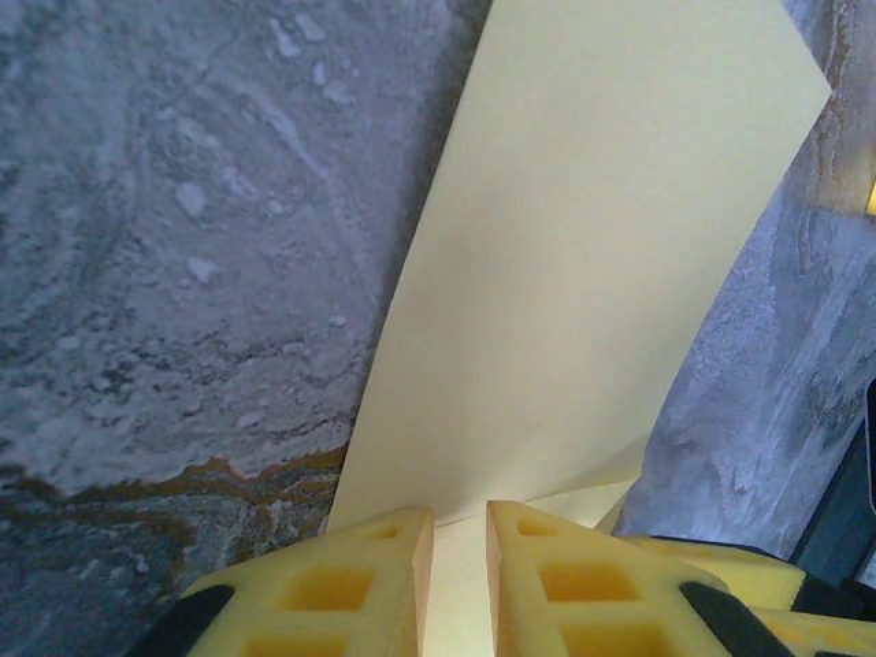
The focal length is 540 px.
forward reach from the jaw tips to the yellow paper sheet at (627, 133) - 2.5 centimeters.
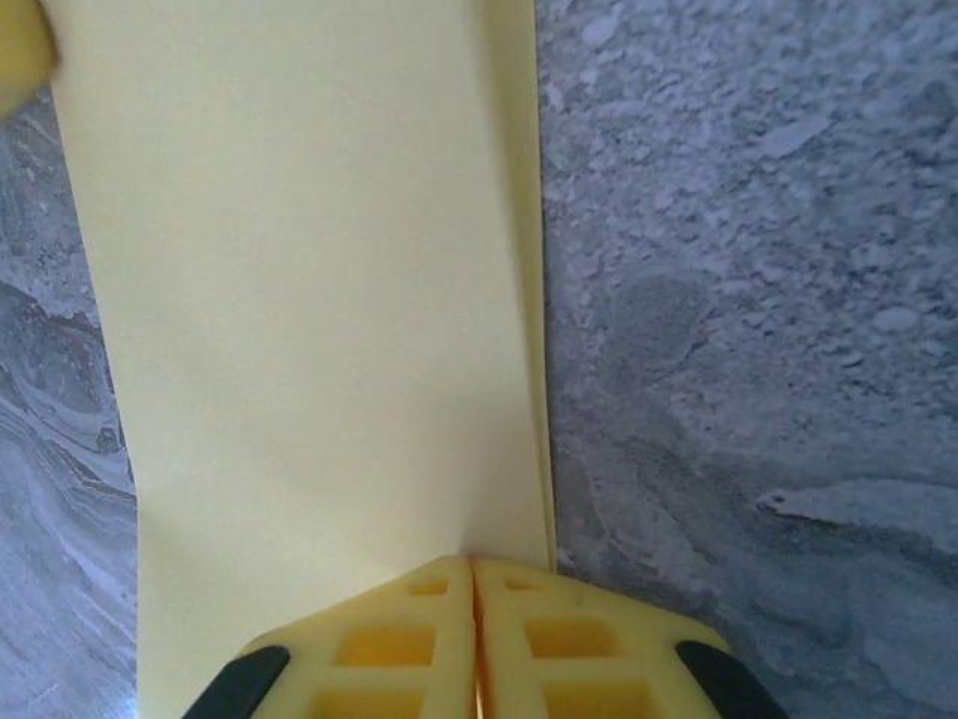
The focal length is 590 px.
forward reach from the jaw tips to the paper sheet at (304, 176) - 1.7 centimeters.
